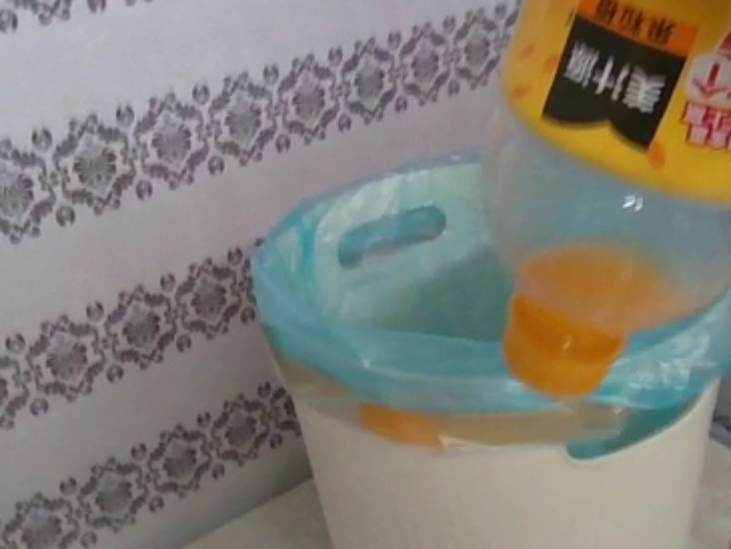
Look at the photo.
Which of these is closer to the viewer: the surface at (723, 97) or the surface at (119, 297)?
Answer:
the surface at (723, 97)
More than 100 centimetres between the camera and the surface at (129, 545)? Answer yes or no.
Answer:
no
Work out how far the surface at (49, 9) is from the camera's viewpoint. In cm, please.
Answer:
approximately 49.5 centimetres
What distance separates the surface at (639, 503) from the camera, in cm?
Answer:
approximately 39.1 centimetres
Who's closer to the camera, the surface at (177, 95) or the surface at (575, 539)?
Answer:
the surface at (575, 539)
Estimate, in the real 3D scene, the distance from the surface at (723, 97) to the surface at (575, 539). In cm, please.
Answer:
approximately 29.2 centimetres
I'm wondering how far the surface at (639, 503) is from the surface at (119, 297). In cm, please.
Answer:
approximately 38.6 centimetres
